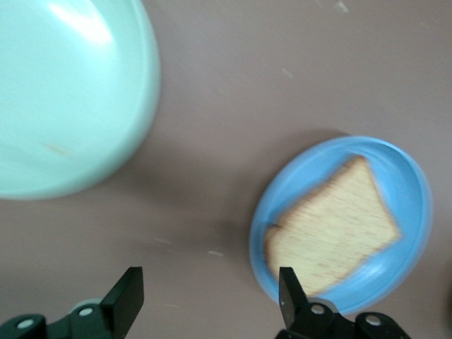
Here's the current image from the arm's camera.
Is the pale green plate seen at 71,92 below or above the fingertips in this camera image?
Above
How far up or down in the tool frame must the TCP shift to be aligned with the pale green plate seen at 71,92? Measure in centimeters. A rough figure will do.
up by 12
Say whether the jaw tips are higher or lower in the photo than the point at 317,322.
Higher
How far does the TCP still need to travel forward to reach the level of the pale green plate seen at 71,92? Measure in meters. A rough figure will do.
0.05
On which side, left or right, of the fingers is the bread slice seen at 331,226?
right
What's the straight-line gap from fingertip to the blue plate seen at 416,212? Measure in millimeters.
245
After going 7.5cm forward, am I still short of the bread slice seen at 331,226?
Yes
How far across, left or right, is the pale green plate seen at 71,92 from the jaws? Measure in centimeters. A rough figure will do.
left by 11
